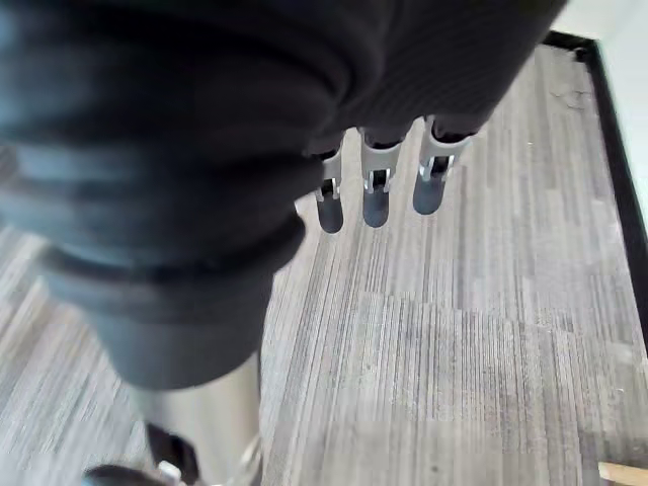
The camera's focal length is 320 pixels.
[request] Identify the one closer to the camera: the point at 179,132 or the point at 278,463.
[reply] The point at 179,132
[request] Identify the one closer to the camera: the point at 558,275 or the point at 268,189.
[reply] The point at 268,189
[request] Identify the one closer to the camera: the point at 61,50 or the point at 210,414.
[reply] The point at 61,50
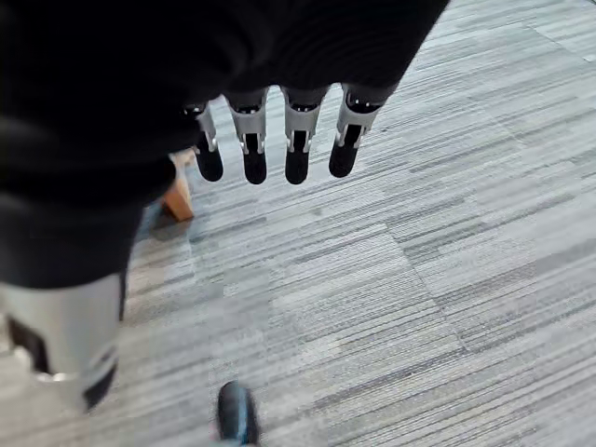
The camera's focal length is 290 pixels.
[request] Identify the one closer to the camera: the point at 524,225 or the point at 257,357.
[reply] The point at 257,357
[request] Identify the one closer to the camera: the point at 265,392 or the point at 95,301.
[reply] The point at 95,301
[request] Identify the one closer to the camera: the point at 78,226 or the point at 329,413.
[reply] The point at 78,226
